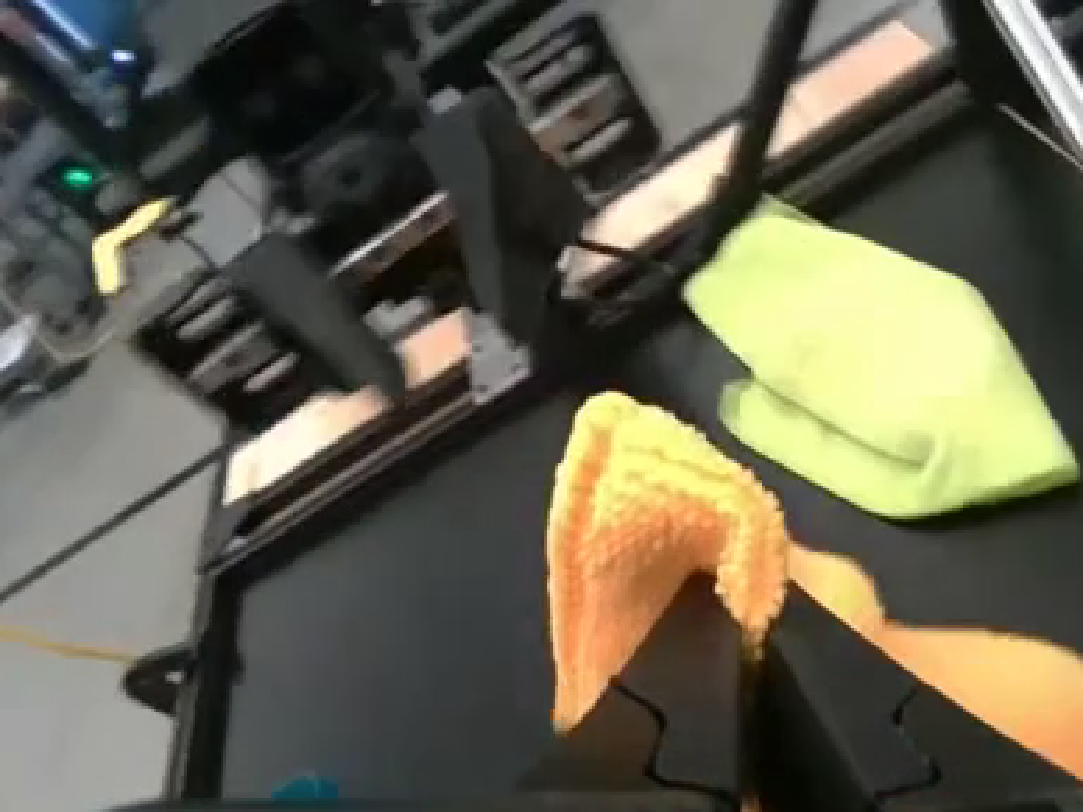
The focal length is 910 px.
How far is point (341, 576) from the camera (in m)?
0.695
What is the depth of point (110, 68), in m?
1.090
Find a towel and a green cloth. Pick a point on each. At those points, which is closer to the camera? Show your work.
Towel: pixel (665, 517), depth ≈ 10.1 cm
Green cloth: pixel (889, 406), depth ≈ 48.2 cm
Comparison: 10.1 < 48.2
Closer: towel
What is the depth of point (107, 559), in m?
2.827
